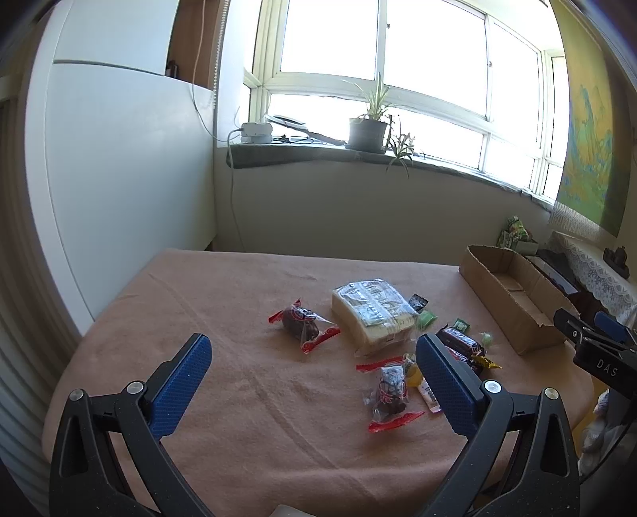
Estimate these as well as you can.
between point column 398, row 98 and point column 247, row 469 which is further from camera point column 398, row 98
Which is the far one, point column 157, row 108 or point column 352, row 307? point column 157, row 108
whats closer to the camera point column 372, row 345 or point column 392, row 95 point column 372, row 345
Tell me the distance from the viewpoint to point column 455, row 117. Report lengths in m. 1.240m
Kindly provide the distance between point column 157, row 108 and point column 398, row 98. Report lengths in m. 1.413m
